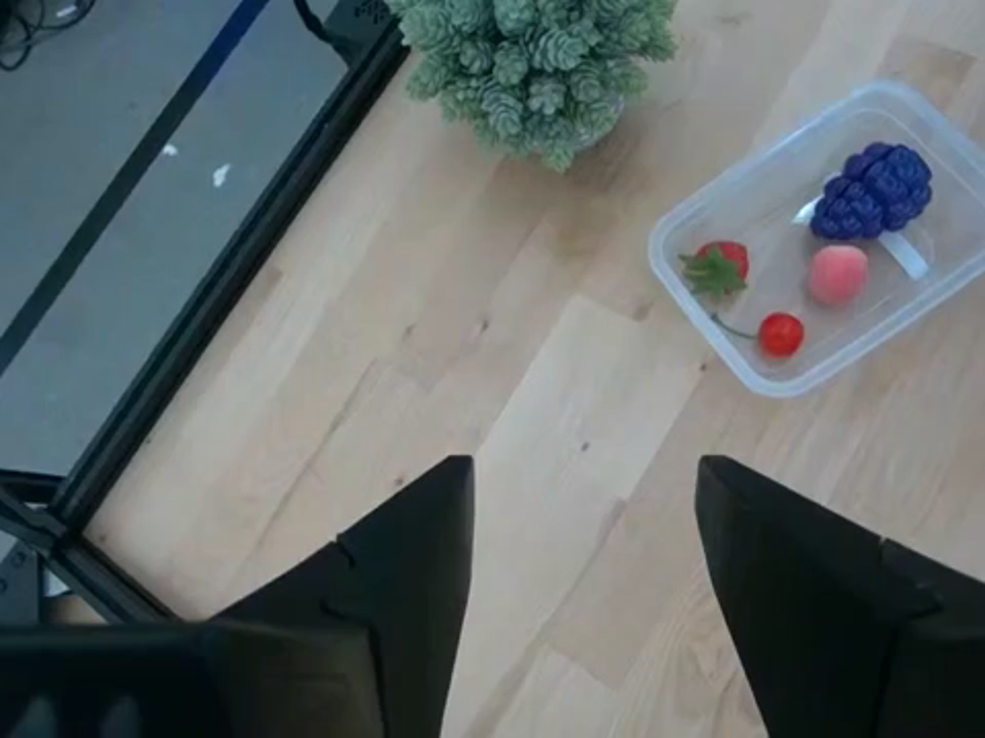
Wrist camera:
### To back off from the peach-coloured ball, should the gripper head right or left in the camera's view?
left

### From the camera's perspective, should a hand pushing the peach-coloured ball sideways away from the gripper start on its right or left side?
left

